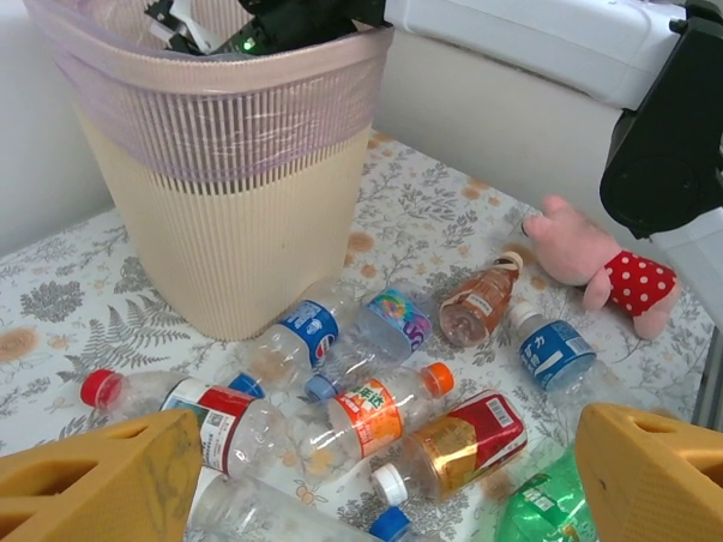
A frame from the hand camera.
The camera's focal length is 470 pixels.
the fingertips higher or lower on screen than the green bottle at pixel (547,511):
higher
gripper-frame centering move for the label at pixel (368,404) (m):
left by 0.013 / down by 0.210
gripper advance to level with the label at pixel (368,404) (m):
0.232
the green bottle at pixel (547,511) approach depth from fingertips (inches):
6.6
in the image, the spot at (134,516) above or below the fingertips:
below
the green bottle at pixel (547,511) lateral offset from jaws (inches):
right by 4.9
